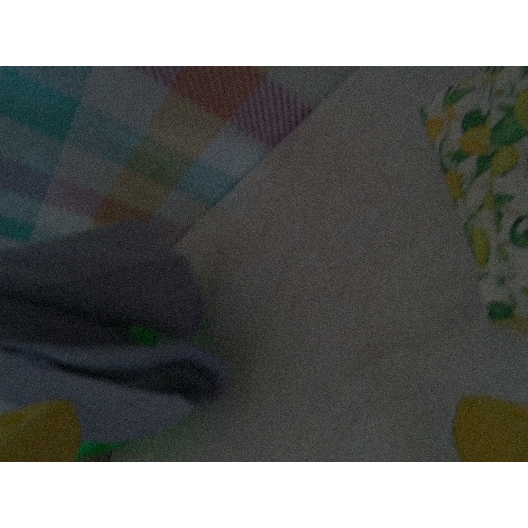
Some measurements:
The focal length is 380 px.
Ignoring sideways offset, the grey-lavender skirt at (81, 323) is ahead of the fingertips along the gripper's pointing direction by 25.3 centimeters.
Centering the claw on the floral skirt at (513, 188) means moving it 14.3 centimeters right and 2.3 centimeters up.
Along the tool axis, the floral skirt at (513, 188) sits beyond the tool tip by 14.6 centimeters.
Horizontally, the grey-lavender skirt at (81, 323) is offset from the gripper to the left.
